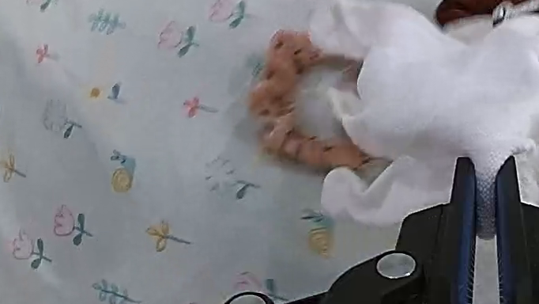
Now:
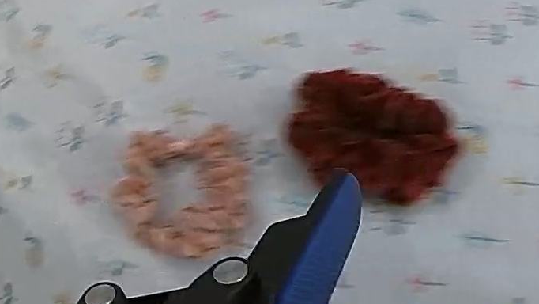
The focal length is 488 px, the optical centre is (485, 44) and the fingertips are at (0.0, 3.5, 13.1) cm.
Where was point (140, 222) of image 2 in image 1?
[277, 133]
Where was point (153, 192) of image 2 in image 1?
[295, 100]
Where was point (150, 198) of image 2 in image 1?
[292, 106]
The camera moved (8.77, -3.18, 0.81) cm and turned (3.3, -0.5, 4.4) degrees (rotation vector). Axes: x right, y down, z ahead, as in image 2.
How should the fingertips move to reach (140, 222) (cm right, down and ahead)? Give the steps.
In image 1: (277, 133)
Lens distortion: too large to triangulate
Depth ≈ 18.3 cm
Right of the camera ≈ -16.9 cm
Down from the camera ≈ 8.7 cm
Offset = (right, down, depth) − fingertips = (-16.9, 8.7, 18.3) − (0.0, 3.5, 13.1) = (-16.9, 5.2, 5.2) cm
Would the fingertips close on that exact spot? no
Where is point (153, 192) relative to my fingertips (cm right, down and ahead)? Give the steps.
In image 1: (295, 100)
Lens distortion: too large to triangulate
Depth ≈ 19.9 cm
Right of the camera ≈ -17.0 cm
Down from the camera ≈ 7.6 cm
Offset = (right, down, depth) − fingertips = (-17.0, 7.6, 19.9) − (0.0, 3.5, 13.1) = (-17.0, 4.1, 6.8) cm
Would the fingertips close on that exact spot? no
